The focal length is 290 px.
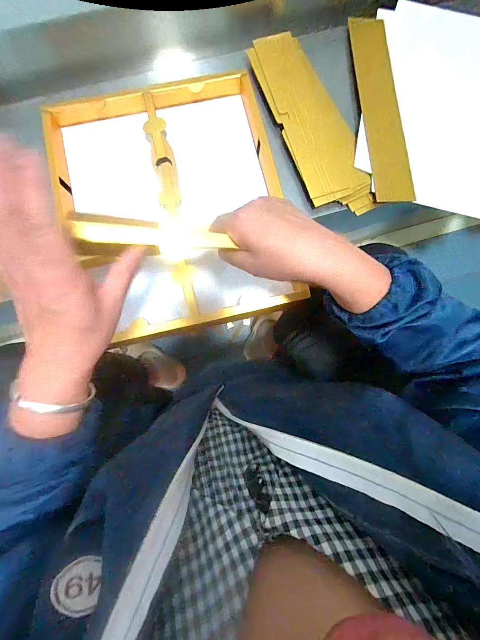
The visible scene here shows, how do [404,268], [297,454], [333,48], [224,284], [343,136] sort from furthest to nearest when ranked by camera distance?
[333,48]
[343,136]
[224,284]
[404,268]
[297,454]

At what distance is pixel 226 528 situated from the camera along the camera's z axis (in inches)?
6.19

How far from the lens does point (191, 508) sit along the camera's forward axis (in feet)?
0.582

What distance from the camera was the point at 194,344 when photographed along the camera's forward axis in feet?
3.035

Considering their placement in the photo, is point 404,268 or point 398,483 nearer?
point 398,483

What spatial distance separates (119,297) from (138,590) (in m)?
0.200

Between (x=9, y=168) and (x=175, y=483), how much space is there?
0.695 feet

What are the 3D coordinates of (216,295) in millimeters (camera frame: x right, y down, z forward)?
(-43, -45, 521)

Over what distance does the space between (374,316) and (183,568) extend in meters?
0.241

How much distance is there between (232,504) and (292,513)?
43mm

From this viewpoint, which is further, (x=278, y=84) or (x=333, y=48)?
(x=333, y=48)

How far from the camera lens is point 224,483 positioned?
19.4 cm

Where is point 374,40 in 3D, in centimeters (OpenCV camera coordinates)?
(29.6, -61.3, 63.2)

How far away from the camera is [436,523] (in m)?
0.131

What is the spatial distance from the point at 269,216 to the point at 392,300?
138 mm

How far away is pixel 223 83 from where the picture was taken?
0.555 metres

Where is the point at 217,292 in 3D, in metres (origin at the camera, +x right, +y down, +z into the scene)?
(-0.041, -0.050, 0.522)

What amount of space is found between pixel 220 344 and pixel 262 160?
56.9 cm

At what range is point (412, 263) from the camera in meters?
0.270

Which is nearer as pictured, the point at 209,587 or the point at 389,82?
the point at 209,587

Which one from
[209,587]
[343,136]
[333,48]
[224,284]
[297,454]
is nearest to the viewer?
[209,587]

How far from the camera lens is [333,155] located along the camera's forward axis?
589mm

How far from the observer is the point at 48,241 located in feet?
0.637
